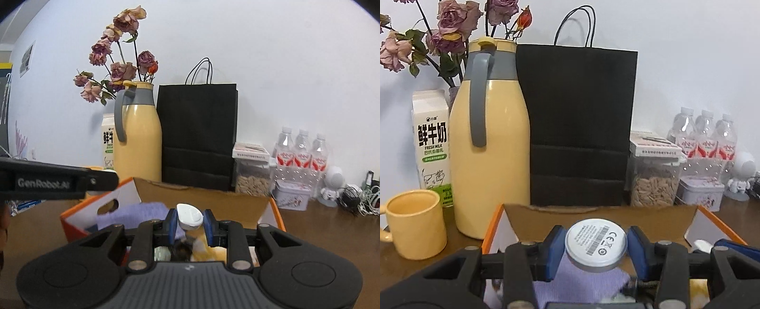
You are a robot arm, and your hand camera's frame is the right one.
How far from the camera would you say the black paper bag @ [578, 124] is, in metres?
Estimated at 0.506m.
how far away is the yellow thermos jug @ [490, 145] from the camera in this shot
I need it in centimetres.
It's 35.9cm away.
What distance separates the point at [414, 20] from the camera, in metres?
Looks like 0.533m.
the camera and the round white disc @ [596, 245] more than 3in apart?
Yes.
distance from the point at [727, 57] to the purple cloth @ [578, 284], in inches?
Straight line: 26.1in.
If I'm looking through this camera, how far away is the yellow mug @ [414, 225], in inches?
Its depth is about 12.1in.
